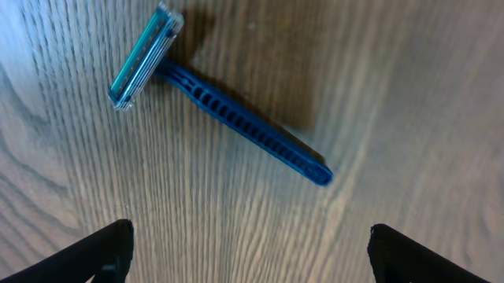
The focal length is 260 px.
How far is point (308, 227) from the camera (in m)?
0.166
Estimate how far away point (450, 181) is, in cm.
16.3
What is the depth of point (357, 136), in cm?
13.9
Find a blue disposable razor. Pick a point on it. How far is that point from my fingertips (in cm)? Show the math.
Where the fingertips would meet: at (250, 232), depth ≈ 9.5 cm
Blue disposable razor: at (146, 61), depth ≈ 9.3 cm
Ahead = object depth − fingertip depth = 9.3 − 9.5 = -0.2 cm
Right of the fingertips ≈ -3.8 cm
Down from the fingertips ≈ -6.3 cm
Distance = √(ahead² + right² + down²) = √((-0.2)² + (-3.8)² + (-6.3)²) = 7.4 cm
